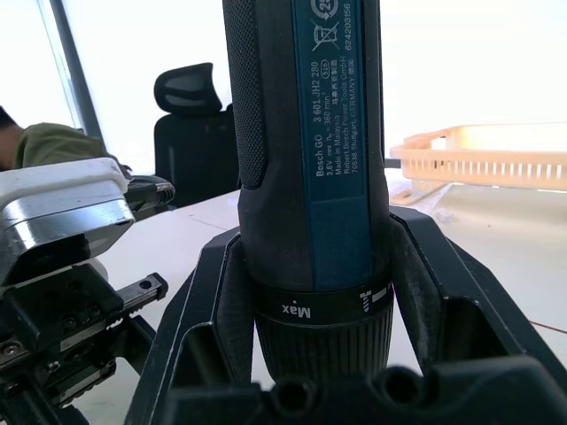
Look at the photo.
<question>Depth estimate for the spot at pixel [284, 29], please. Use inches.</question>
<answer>2.5</answer>
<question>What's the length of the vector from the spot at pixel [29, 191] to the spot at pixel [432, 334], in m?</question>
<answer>0.106</answer>
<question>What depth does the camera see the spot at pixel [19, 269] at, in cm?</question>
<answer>10.5</answer>
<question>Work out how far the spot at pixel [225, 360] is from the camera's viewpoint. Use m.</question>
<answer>0.064</answer>
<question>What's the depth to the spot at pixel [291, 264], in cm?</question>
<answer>7.5</answer>
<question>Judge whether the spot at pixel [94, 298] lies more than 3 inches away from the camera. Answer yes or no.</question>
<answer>Yes.</answer>
